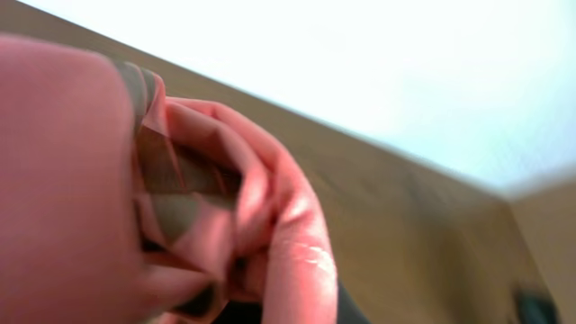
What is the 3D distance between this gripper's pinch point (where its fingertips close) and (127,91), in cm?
8.0

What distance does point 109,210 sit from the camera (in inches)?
3.24

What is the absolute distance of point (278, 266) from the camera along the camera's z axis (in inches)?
2.74

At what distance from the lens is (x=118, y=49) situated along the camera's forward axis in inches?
13.57

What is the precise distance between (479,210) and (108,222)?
0.903 metres

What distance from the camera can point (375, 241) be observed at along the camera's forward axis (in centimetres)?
47.0

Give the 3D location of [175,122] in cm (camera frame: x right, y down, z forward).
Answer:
(-4.2, -1.4, 10.5)

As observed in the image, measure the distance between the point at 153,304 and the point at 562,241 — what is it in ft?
3.524

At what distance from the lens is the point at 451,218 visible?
2.185ft

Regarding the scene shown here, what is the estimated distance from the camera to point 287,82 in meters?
0.417

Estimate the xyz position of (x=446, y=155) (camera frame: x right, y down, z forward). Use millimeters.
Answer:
(328, -15, 608)

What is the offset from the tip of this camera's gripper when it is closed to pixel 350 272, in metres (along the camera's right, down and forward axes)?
(0.085, 0.120, 0.312)

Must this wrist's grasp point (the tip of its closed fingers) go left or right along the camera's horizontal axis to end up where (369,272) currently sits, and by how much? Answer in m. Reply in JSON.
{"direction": "right", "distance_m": 0.118}

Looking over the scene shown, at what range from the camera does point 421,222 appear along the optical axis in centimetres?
57.8

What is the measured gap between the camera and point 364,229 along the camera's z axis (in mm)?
467

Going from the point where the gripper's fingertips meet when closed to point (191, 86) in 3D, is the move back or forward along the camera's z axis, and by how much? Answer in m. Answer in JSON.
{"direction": "forward", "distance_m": 0.289}

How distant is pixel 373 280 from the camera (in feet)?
1.404

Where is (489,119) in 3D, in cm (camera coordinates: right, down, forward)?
(35.1, -7.6, 51.2)

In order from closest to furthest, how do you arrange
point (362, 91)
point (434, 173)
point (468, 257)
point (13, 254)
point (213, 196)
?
point (13, 254) → point (213, 196) → point (362, 91) → point (468, 257) → point (434, 173)

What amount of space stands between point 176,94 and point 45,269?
1.077ft

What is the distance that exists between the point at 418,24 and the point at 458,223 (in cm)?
50.6

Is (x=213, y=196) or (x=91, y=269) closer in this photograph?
(x=91, y=269)

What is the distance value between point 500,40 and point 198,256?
0.458 meters

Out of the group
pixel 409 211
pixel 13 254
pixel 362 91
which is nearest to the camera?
pixel 13 254

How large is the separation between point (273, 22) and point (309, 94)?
126mm

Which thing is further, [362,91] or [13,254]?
[362,91]

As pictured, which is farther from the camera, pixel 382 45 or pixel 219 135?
pixel 382 45
